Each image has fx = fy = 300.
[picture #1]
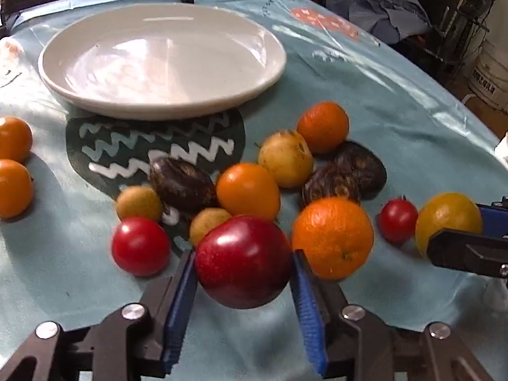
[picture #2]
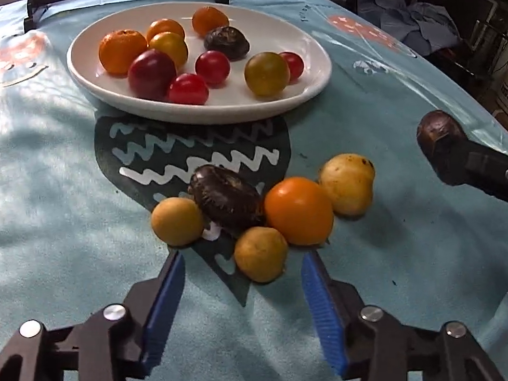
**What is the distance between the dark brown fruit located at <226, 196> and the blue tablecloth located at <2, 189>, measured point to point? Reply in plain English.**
Measured in 3D, the distance from the dark brown fruit located at <226, 196> to the blue tablecloth located at <2, 189> is 0.157 metres.

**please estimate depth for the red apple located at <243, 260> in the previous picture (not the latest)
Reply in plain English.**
The distance from the camera to the red apple located at <243, 260> in the previous picture (not the latest) is 0.103 metres.

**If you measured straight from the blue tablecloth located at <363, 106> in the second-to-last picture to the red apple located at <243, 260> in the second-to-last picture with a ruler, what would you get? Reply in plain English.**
The direct distance between the blue tablecloth located at <363, 106> in the second-to-last picture and the red apple located at <243, 260> in the second-to-last picture works out to 0.265 metres.

